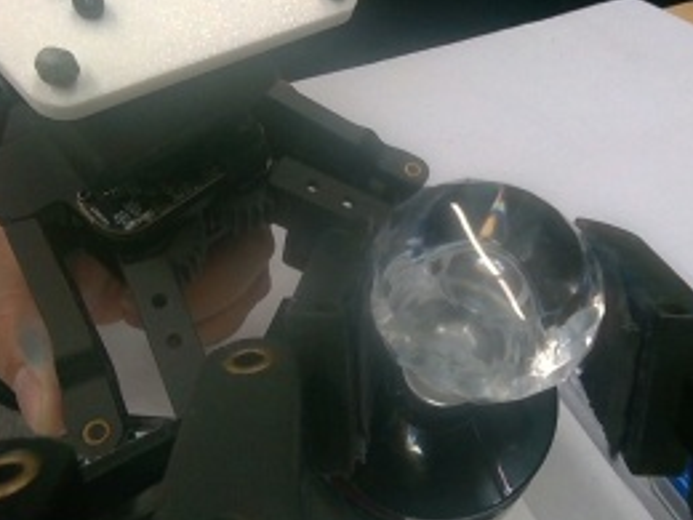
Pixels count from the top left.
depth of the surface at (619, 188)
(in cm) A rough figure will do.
32cm
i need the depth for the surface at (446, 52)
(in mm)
462mm
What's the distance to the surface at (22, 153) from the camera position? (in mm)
148mm
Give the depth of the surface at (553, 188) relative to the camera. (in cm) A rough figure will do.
33cm
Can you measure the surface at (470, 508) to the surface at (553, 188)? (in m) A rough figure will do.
0.27m
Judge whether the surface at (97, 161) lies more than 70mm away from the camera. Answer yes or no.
Yes
